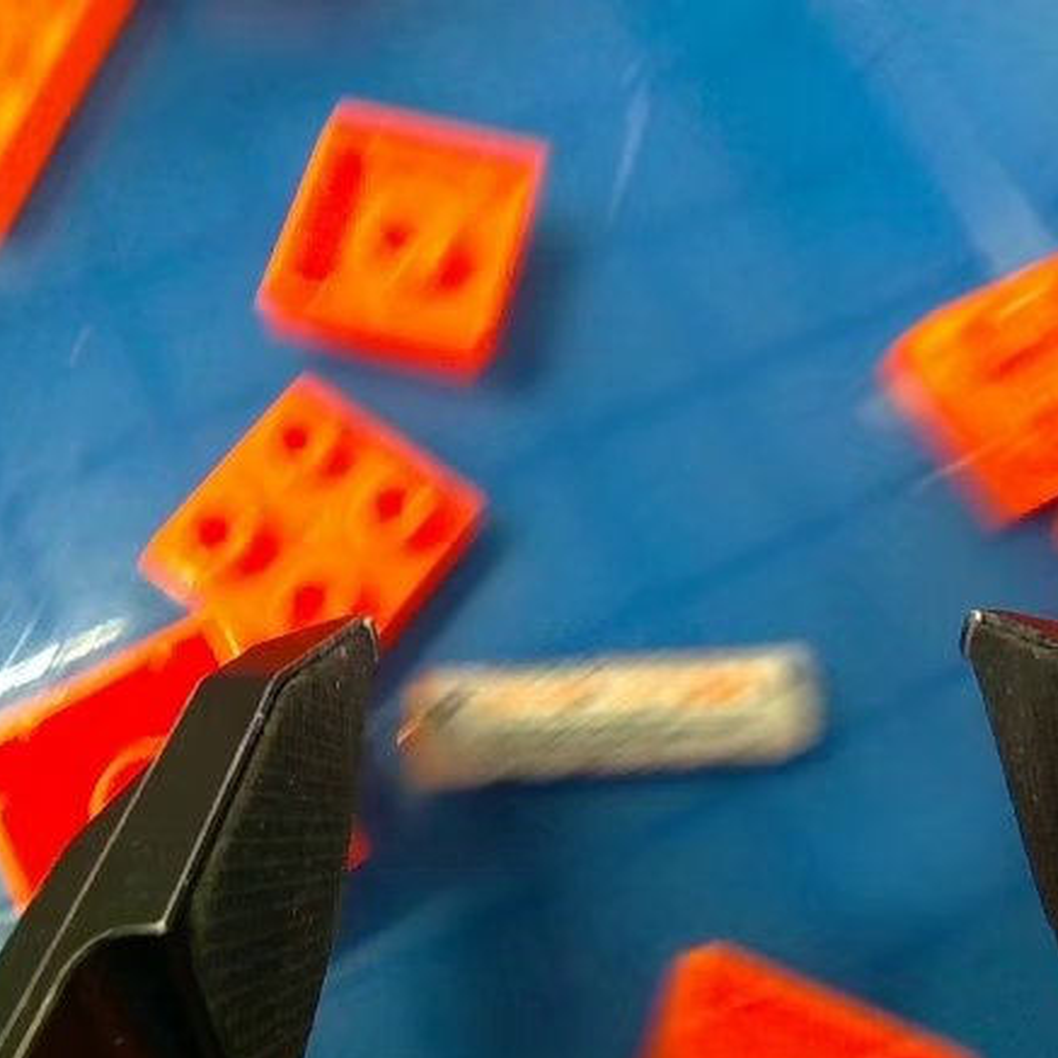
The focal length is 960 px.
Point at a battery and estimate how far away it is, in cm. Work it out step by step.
Pixel: (715, 708)
Endpoints: (402, 731), (822, 699)
Size in pixels = √((822 - 402)² + (731 - 699)²) = 421 px
Physical size ≈ 5.6 cm
Distance = focal length × physical size / size in pixels = 960 × 5.6 / 421 = 12.8 cm
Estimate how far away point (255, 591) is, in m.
0.12
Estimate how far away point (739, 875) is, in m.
0.12
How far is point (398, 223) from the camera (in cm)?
14.5
